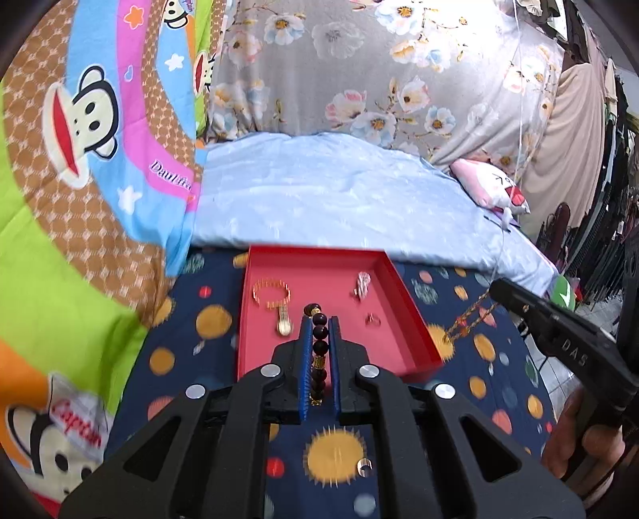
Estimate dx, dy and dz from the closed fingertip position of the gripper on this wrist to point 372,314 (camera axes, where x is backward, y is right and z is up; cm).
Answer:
(-24.5, 8.4, -5.3)

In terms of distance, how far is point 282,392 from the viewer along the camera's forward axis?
0.233 ft

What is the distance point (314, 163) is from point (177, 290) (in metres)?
0.677

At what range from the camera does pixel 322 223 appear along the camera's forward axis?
0.510 metres

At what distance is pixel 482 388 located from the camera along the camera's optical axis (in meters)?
0.278

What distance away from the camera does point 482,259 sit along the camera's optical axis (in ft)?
1.748

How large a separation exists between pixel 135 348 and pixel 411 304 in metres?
0.399

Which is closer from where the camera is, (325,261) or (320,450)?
(320,450)

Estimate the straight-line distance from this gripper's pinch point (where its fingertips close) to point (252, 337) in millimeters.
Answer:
212

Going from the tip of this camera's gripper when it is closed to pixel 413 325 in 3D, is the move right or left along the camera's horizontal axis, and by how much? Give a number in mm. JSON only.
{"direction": "right", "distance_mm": 138}

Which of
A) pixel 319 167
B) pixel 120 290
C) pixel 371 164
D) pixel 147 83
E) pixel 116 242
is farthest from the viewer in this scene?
pixel 371 164

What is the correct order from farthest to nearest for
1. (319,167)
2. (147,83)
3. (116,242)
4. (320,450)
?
(319,167) → (147,83) → (116,242) → (320,450)

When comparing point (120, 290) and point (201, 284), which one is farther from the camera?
point (201, 284)

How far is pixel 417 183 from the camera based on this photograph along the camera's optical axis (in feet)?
3.073

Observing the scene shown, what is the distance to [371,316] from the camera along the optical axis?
1.203ft

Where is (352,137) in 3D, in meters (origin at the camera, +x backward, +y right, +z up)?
(-1.077, 0.159, 0.588)

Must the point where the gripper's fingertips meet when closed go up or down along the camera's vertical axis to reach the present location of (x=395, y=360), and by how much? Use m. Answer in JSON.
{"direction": "down", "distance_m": 0.107}

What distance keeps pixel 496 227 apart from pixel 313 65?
1002 mm

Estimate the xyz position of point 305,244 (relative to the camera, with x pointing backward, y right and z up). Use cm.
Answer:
(-44.0, -2.6, 2.6)

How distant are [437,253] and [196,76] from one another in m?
0.972

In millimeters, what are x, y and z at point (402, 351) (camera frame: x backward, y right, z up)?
(-326, 120, -134)

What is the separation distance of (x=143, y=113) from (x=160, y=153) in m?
0.118

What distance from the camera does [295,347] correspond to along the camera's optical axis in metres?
0.095

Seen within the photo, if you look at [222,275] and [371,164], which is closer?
[222,275]

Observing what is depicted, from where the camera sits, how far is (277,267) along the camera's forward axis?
422 millimetres

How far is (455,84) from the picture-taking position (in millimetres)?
821

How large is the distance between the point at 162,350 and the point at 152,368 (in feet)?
0.099
